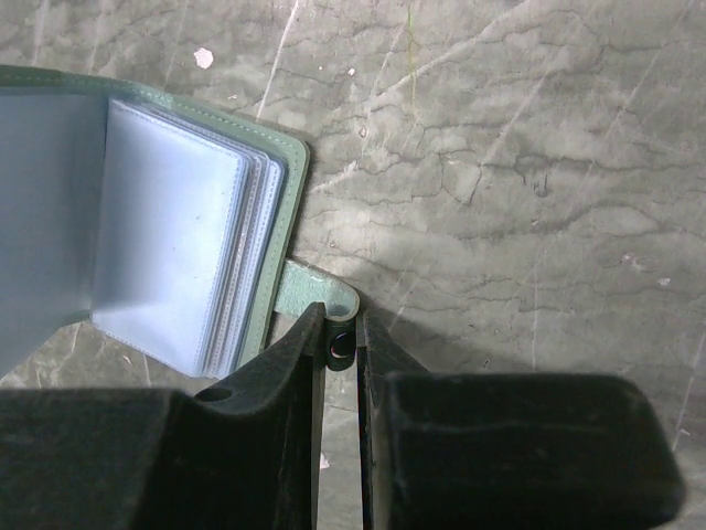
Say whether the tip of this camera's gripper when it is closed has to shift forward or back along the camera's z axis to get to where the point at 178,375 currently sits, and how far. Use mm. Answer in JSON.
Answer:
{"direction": "forward", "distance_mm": 45}

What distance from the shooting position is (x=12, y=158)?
12.8cm

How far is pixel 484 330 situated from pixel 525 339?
1.3 centimetres

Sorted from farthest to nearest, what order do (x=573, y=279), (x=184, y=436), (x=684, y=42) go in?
(x=573, y=279)
(x=684, y=42)
(x=184, y=436)

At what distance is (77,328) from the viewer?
21.2 centimetres

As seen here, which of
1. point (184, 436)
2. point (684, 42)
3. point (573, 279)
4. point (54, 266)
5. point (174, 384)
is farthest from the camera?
point (174, 384)

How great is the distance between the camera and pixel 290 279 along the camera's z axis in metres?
0.16

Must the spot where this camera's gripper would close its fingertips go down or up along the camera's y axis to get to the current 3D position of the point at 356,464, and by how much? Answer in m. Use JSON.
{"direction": "down", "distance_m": 0.063}

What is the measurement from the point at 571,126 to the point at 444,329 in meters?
0.07

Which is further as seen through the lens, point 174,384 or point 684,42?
point 174,384

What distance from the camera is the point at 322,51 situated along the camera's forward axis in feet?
0.44

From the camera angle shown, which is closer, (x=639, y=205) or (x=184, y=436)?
(x=184, y=436)

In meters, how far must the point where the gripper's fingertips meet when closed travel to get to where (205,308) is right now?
0.06

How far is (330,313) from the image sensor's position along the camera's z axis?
0.508 feet

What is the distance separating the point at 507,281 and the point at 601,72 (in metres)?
0.06

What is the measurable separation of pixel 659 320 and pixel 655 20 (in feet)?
0.25

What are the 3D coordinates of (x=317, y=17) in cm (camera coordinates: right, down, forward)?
(-1.4, -7.5, 13.2)

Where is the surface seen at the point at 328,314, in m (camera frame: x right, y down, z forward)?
(-0.012, 0.019, 0.155)

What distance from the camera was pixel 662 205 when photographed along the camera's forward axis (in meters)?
0.11

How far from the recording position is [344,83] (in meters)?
0.13

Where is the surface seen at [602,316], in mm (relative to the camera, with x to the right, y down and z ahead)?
(70, 16, 125)

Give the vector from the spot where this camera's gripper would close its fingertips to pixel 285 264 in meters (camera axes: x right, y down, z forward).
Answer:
(-0.024, -0.016, 0.007)

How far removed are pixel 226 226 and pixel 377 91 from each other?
68 mm

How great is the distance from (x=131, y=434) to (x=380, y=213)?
4.55 inches

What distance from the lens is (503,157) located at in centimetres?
12.4

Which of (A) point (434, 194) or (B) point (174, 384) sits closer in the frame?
(A) point (434, 194)

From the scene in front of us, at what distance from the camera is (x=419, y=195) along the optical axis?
135 millimetres
